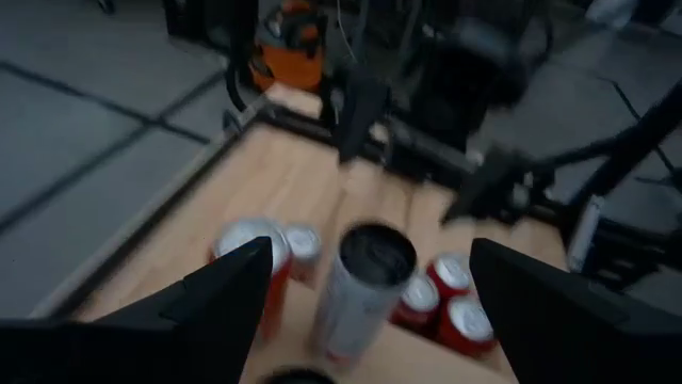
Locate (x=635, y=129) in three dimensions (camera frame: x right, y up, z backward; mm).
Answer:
(506, 113, -591)

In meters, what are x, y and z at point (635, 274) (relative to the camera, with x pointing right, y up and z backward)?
(0.645, -0.175, -0.753)

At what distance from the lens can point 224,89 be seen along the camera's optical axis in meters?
2.401

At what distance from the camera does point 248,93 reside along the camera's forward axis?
2363 mm

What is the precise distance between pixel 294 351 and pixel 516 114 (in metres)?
3.177

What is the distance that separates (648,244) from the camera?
0.745 metres

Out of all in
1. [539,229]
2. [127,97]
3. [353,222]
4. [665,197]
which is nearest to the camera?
[353,222]

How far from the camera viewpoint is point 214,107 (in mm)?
2232

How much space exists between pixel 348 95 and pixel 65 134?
214.5 cm

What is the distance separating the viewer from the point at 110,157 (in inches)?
68.72

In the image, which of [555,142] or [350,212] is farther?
[555,142]

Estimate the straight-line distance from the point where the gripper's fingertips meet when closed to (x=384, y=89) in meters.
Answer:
0.171

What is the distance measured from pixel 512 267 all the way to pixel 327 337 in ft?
0.727

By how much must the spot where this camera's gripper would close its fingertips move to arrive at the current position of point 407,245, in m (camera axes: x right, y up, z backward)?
(0.034, -0.016, -0.128)

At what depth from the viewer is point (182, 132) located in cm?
199.1

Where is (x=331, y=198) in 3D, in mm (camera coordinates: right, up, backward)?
(-22, -8, -683)

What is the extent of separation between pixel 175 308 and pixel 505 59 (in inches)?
10.03

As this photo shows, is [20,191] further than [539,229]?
Yes

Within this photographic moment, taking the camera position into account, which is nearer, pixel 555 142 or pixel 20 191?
pixel 20 191

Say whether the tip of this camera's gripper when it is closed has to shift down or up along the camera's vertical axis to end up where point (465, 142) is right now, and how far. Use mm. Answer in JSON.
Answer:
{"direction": "up", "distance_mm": 59}

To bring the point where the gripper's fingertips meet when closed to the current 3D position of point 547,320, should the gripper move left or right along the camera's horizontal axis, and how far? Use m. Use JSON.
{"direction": "right", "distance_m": 0.033}

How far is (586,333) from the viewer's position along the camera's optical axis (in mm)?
63

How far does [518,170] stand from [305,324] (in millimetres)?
244

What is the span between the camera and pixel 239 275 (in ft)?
0.260

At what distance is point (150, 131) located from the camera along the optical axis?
1946 mm

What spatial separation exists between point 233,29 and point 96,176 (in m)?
1.579

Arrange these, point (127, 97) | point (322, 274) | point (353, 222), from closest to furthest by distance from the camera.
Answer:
1. point (322, 274)
2. point (353, 222)
3. point (127, 97)
